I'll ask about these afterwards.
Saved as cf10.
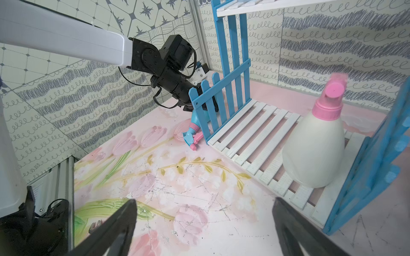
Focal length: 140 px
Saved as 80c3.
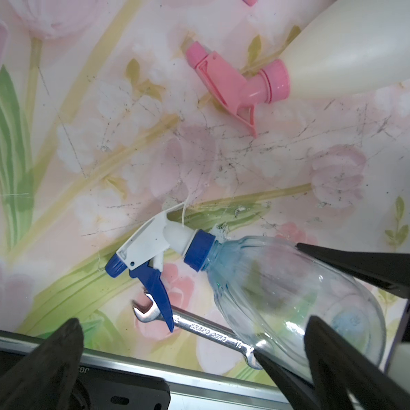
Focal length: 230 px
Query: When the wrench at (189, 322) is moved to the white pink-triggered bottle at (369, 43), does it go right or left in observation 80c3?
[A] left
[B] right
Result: [B]
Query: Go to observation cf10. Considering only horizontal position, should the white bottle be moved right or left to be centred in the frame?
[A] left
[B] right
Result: [A]
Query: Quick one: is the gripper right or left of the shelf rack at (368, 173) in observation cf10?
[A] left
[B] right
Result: [A]
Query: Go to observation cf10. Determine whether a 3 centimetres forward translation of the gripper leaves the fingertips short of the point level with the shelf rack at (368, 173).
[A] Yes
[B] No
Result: [A]
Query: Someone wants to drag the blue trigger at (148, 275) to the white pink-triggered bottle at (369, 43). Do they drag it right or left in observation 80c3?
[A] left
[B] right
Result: [B]
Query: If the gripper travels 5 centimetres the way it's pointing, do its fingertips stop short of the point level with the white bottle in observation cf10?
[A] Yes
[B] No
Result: [A]
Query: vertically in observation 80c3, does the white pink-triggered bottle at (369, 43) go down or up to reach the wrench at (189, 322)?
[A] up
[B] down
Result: [B]
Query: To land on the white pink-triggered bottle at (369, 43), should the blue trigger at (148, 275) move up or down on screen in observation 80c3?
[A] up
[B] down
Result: [A]
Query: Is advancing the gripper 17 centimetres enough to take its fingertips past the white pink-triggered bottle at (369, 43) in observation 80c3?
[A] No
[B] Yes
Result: [B]
